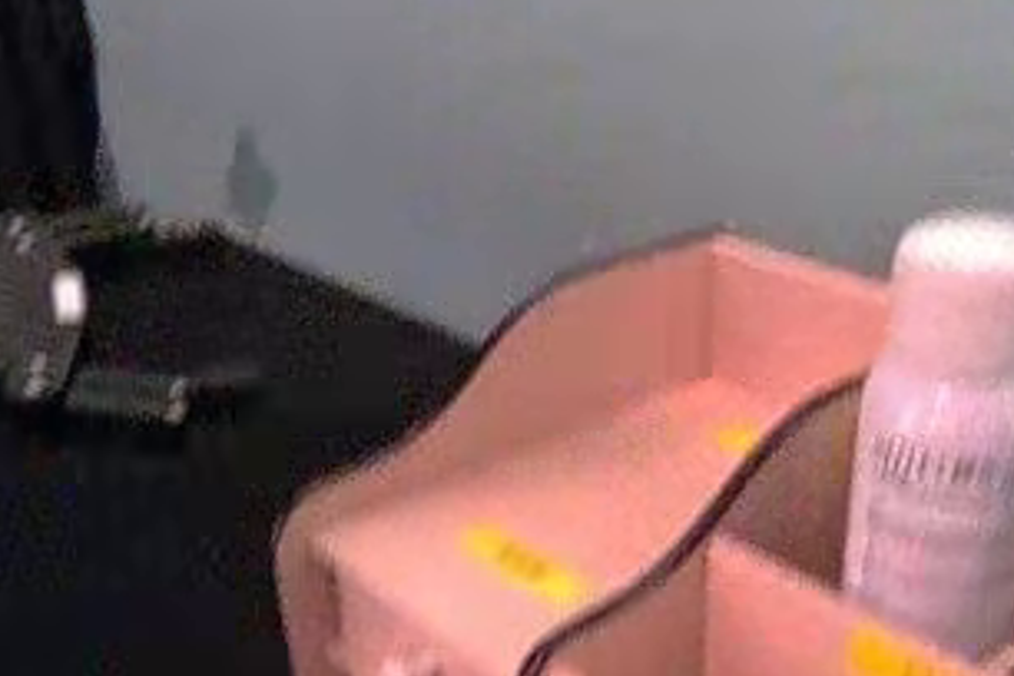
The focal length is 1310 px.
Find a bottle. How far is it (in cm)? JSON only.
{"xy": [956, 422], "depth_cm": 28.6}
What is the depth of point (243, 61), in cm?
82.9
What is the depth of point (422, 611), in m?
0.358
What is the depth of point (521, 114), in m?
0.651
